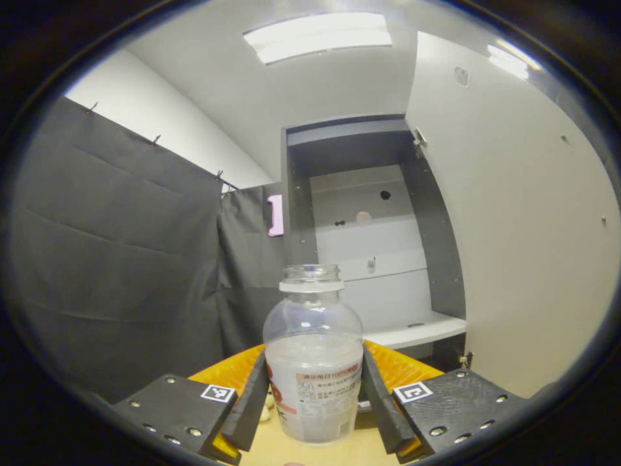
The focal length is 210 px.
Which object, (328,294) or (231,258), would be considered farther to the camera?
(231,258)

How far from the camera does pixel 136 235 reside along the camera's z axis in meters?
0.74

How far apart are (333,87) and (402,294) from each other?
2340 mm

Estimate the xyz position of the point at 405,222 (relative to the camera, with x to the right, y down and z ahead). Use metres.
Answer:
(0.345, -0.042, 0.697)

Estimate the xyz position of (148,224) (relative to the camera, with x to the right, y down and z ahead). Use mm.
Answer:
(-826, -50, 816)

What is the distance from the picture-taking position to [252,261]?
1.19 m

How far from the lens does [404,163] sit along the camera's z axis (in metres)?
0.68

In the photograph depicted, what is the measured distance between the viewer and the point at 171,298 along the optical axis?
82.8cm

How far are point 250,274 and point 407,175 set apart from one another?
99.3 centimetres

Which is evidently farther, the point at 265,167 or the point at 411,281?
the point at 265,167

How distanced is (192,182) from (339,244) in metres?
1.08

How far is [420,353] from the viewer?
0.53 meters

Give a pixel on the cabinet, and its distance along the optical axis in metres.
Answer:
(369, 233), 0.717 metres

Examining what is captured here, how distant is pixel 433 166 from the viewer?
0.42 metres

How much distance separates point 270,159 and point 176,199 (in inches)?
87.60

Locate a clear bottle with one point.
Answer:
(314, 360)

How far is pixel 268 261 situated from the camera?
46.96 inches

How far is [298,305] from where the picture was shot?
107 millimetres

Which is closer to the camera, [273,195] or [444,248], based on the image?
[444,248]
